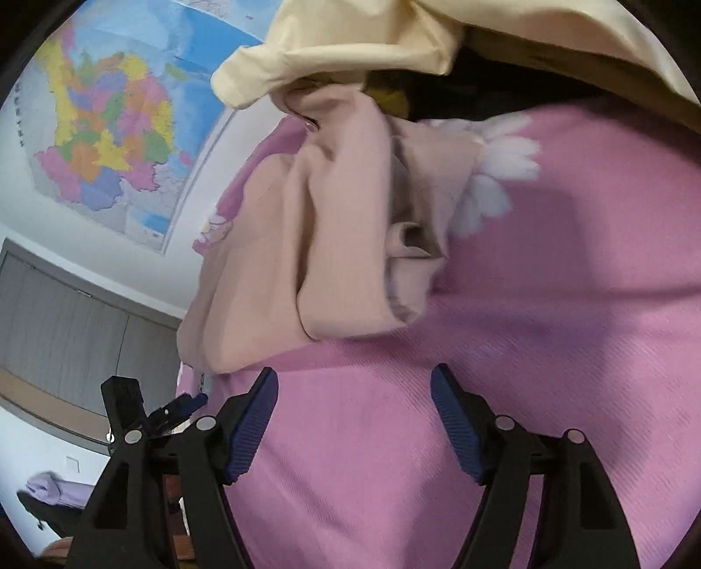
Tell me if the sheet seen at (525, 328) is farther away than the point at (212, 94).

No

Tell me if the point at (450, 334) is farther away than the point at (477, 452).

Yes

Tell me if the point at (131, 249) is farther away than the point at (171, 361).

No

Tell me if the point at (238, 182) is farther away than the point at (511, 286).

Yes

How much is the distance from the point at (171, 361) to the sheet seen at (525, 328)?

~162.4 cm

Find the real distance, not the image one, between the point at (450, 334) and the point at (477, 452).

Approximately 6.1 cm.

